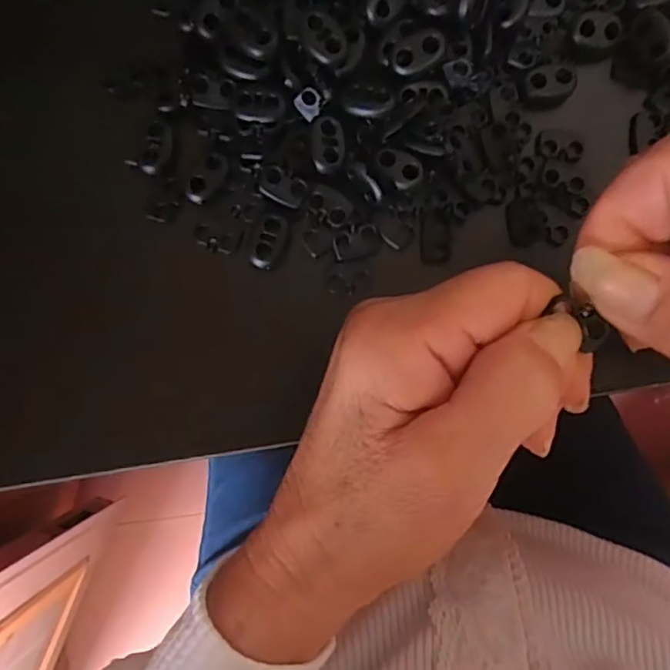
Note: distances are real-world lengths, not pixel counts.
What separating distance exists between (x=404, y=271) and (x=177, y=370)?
1.341 ft

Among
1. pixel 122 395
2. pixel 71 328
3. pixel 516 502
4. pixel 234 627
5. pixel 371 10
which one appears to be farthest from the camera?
pixel 122 395

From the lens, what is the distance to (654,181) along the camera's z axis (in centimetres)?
13.7

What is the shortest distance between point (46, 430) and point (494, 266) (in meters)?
0.440

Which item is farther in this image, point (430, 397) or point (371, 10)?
point (371, 10)

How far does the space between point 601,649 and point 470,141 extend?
238mm

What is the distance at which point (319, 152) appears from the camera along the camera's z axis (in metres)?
0.215

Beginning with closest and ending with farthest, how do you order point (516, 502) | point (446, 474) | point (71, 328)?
point (446, 474) < point (516, 502) < point (71, 328)

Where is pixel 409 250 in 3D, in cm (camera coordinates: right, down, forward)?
(2.9, -3.3, 22.7)

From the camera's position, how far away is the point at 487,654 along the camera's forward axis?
263 millimetres

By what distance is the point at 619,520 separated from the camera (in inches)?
15.04

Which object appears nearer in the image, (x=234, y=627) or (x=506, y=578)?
(x=234, y=627)

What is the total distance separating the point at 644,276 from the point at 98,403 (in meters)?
0.488

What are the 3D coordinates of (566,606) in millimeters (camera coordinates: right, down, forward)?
(117, 137, 293)

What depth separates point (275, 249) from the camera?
21.9 cm

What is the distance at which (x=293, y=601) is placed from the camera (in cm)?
16.4

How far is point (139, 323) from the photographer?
55.5 cm

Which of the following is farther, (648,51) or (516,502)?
(516,502)

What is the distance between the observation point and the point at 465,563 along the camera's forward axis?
30.8 centimetres

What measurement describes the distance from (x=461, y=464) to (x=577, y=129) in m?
0.159

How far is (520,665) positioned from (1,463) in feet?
1.273

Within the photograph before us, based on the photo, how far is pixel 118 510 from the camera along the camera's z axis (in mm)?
851

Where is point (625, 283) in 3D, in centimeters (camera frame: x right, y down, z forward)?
(7.3, -1.3, 14.5)
